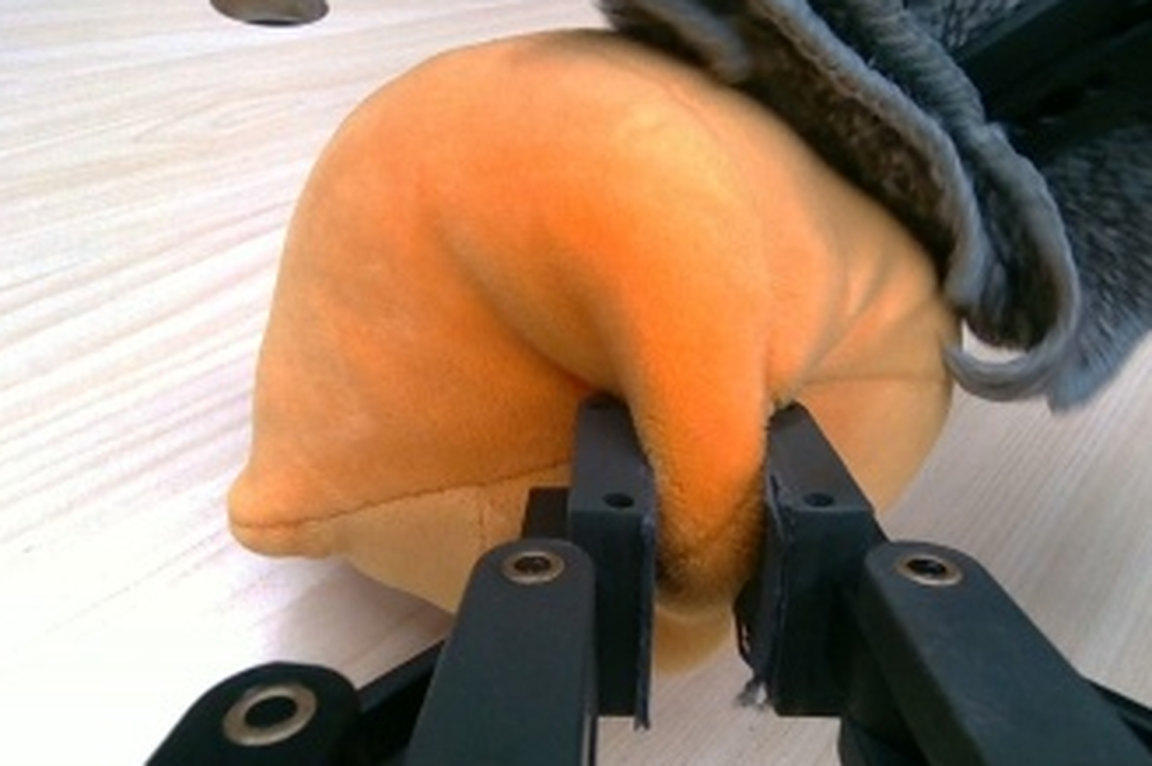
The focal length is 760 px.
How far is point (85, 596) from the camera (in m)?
0.15
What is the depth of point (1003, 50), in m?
0.10
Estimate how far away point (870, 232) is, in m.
0.11
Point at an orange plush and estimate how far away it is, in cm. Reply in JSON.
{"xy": [576, 232], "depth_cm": 7.8}
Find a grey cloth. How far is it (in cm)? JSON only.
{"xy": [1118, 243], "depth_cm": 12.7}
